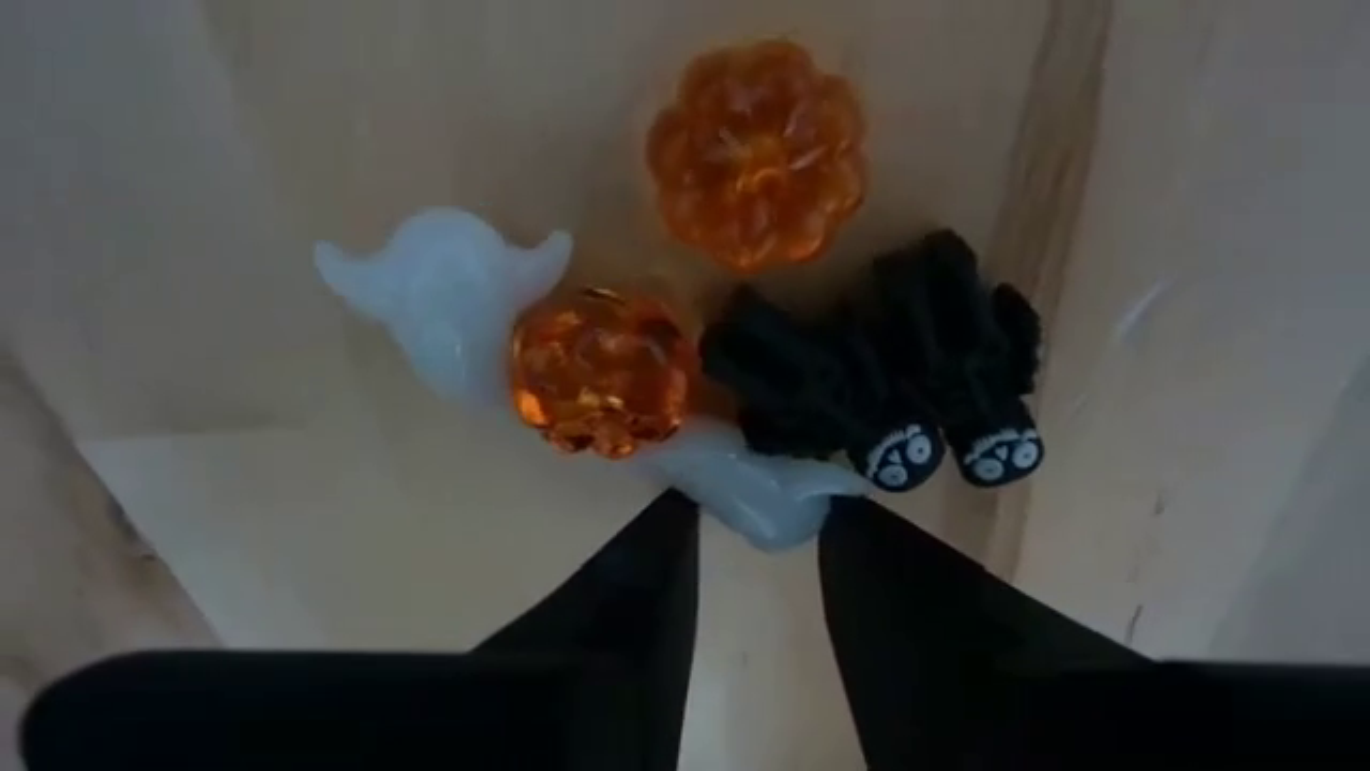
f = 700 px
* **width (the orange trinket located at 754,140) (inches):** 0.8
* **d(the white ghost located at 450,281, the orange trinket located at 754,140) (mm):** 36
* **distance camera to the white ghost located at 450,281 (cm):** 7.7
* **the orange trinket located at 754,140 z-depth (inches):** 2.5
